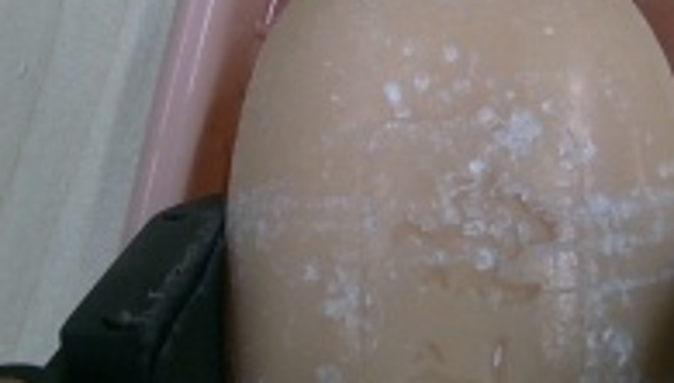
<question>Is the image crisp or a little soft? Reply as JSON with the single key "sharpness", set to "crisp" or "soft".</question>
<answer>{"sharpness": "soft"}</answer>
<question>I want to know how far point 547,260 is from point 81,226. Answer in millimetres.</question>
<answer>98 mm</answer>
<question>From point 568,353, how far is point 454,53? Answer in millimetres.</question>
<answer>32 mm</answer>
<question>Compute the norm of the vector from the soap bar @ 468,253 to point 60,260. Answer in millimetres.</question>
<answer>95 mm</answer>
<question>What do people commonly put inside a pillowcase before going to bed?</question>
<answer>A pillow</answer>
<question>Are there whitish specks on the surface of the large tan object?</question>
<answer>Yes, there are.</answer>
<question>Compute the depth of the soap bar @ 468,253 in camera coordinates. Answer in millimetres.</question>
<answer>72 mm</answer>
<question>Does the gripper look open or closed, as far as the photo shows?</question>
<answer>Only one black finger is plainly visible, beside the tan object, so it's hard to tell whether the gripper is open or closed.</answer>
